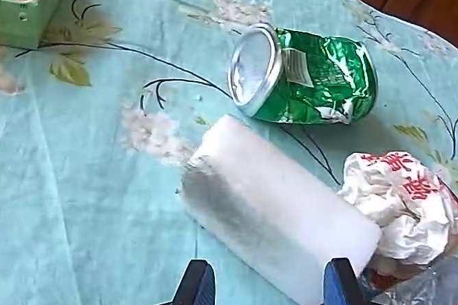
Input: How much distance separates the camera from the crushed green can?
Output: Close to 24.6 cm.
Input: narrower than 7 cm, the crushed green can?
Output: No.
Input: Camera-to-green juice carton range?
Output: That's 18.6 cm.
